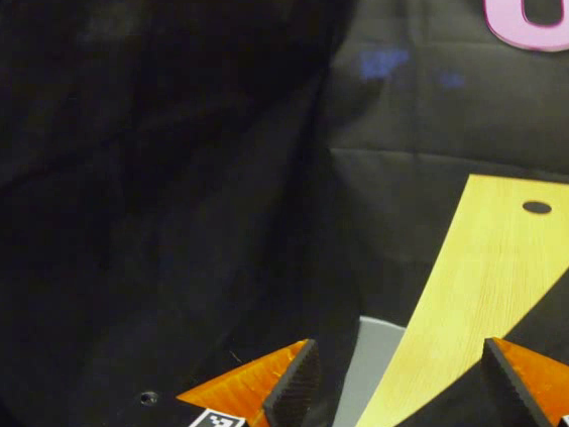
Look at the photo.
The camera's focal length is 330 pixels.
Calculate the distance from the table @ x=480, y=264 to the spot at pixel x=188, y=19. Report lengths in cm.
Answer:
51.8 centimetres
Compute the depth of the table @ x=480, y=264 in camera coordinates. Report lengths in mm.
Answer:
301 millimetres
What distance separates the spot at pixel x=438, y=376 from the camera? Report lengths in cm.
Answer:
19.5 centimetres
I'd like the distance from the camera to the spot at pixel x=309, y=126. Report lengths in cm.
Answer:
72.1 centimetres
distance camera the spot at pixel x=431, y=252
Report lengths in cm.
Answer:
88.8 centimetres
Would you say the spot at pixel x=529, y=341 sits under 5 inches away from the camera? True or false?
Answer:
false
